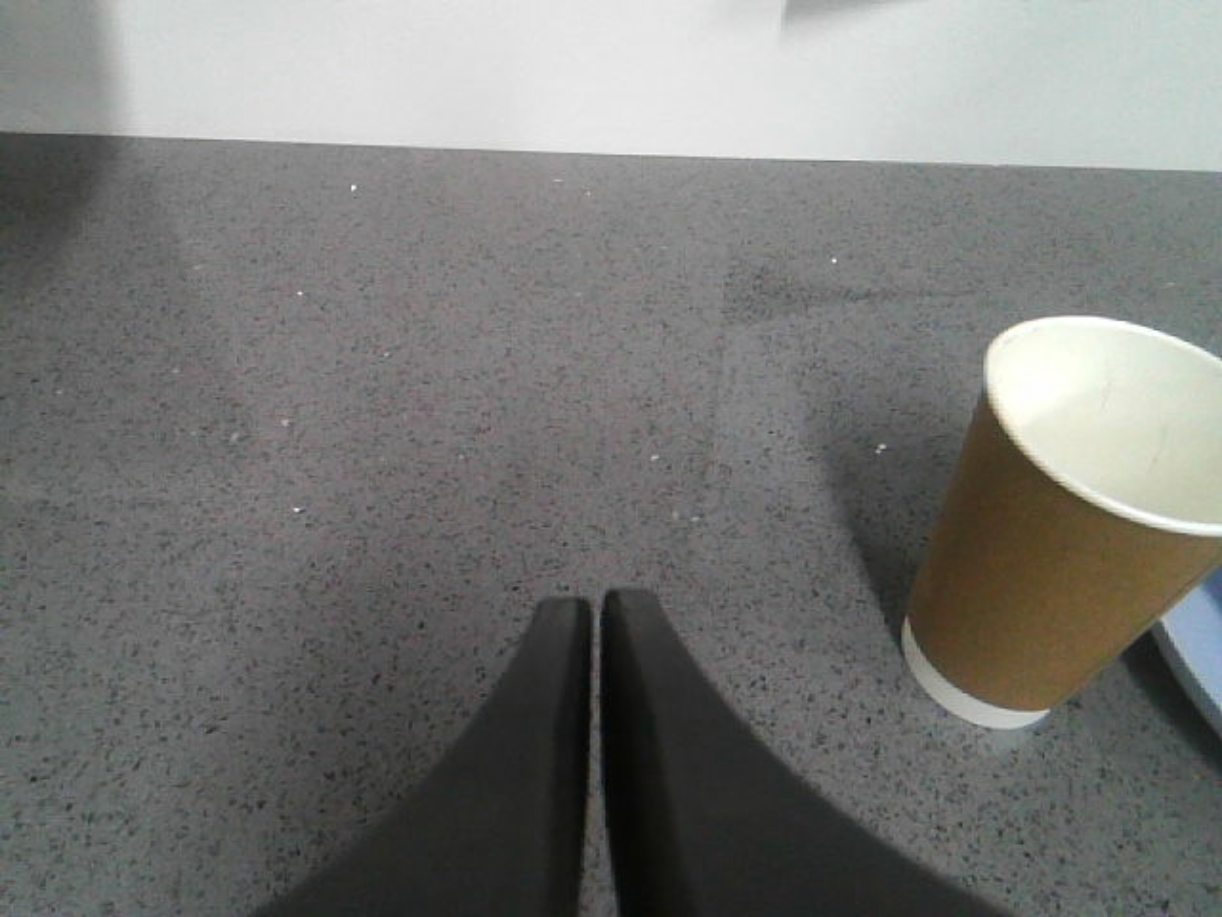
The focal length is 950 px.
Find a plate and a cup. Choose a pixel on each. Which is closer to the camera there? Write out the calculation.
Plate: pixel (1190, 629), depth: about 35.6 cm
Cup: pixel (1079, 524), depth: about 26.3 cm
Comparison: 26.3 < 35.6
Answer: cup
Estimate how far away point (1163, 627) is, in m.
0.350
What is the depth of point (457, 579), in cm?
37.1
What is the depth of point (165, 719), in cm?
32.3
